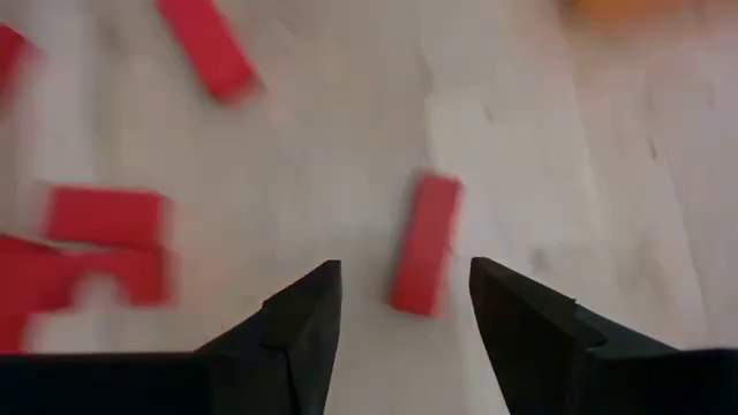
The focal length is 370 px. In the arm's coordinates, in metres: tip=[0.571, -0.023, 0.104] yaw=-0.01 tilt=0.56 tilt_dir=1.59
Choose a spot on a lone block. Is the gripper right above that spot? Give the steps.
Lone block: at (423, 241)
Spot straight below the gripper: (394, 279)
Gap right in the picture ≈ 0.016 m
Gap up in the picture ≈ 0.020 m
Picture right, in the arm's axes = (cos(yaw), sin(yaw)) = (cos(-0.01), sin(-0.01)) = (1.000, -0.010)
Picture up, in the arm's axes = (-sin(yaw), cos(yaw)) = (0.010, 1.000)
Move = gap right × picture right + gap up × picture up = 0.016 × (1.000, -0.010) + 0.020 × (0.010, 1.000) = (0.016, 0.020) m
New position = tip + move = (0.571, -0.023) + (0.016, 0.020) = (0.587, -0.003) m
Length of the move = √(0.016² + 0.020²) = 0.026 m
Lined up (within 0.02 m)? 0.026 ≥ 0.02, so no
